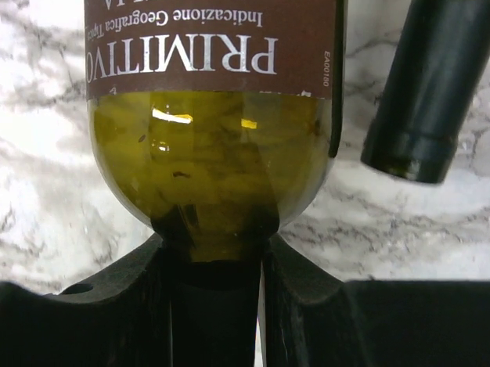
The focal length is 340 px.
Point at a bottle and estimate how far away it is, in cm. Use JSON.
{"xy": [454, 23], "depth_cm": 10.0}
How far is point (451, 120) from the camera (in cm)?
10.8
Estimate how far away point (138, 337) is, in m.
0.075
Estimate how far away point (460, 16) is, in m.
0.099
